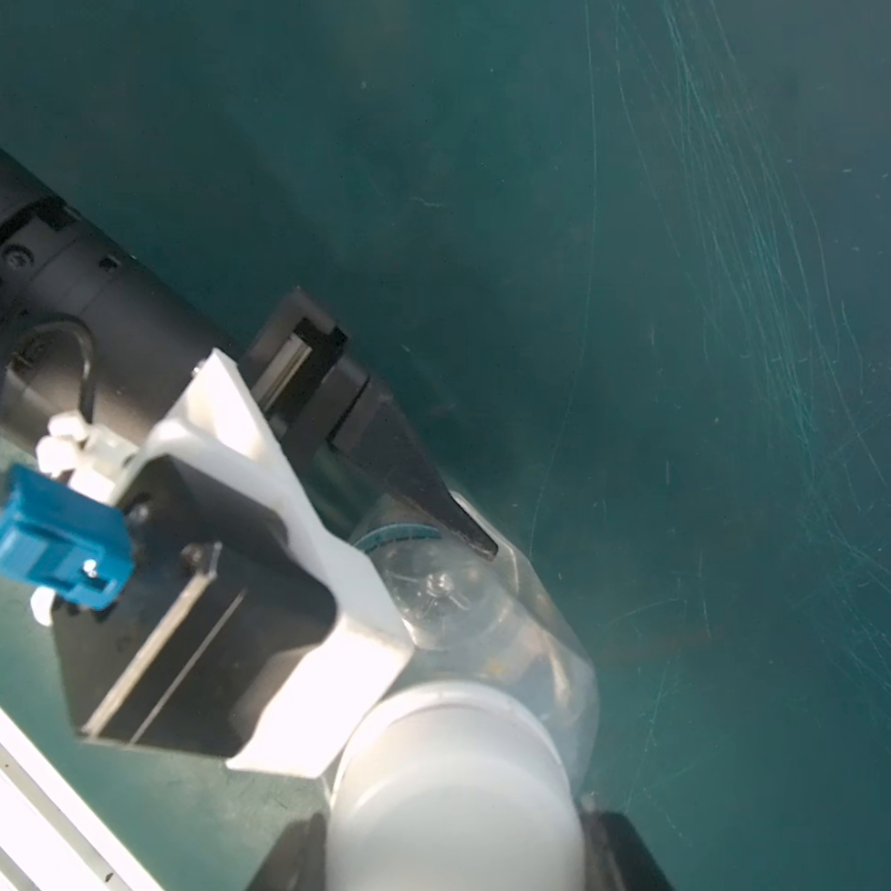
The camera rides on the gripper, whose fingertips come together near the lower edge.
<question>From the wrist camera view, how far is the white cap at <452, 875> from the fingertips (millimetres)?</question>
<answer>11 millimetres</answer>
